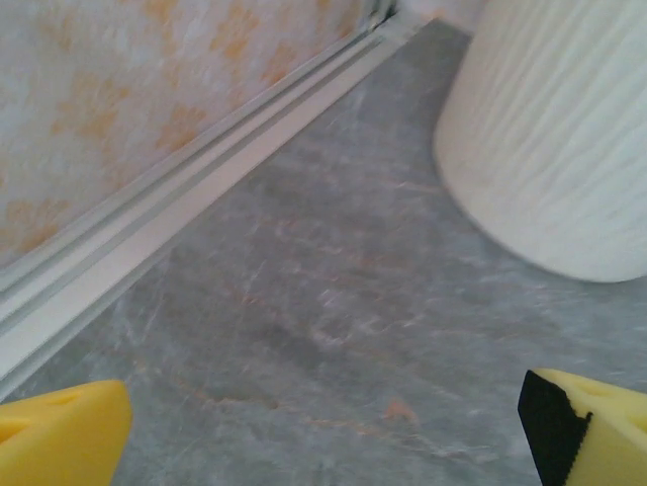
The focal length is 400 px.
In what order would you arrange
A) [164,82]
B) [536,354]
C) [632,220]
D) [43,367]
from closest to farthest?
[43,367]
[632,220]
[536,354]
[164,82]

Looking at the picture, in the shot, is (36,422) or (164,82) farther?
(164,82)

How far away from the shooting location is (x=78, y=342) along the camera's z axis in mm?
220

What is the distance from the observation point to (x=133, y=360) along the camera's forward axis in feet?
0.72

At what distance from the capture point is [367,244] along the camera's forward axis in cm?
28.5

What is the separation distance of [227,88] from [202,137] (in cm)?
6.2

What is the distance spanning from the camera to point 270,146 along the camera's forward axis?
327 mm

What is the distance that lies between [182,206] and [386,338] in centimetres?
16.9

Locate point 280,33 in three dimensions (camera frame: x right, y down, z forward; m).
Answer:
(-0.038, -0.209, 0.394)

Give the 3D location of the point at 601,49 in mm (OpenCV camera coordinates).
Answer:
(134, -92, 186)

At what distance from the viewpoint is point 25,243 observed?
11.01 inches

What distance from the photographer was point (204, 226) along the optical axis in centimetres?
27.3

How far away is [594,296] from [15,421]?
0.34 meters

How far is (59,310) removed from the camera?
9.16 inches

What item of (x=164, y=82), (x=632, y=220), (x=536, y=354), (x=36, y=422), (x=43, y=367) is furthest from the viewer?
(x=164, y=82)

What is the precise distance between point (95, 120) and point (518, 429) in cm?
33.6

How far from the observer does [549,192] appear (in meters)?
0.25

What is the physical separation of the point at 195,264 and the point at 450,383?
0.17 meters

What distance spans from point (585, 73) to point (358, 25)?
37.3cm

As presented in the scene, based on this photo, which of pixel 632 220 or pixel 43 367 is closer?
pixel 43 367

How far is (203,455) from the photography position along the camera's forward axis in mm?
200

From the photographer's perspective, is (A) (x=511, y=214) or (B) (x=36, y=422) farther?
(A) (x=511, y=214)

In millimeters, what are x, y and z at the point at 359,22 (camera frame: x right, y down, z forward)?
(52, -284, 508)
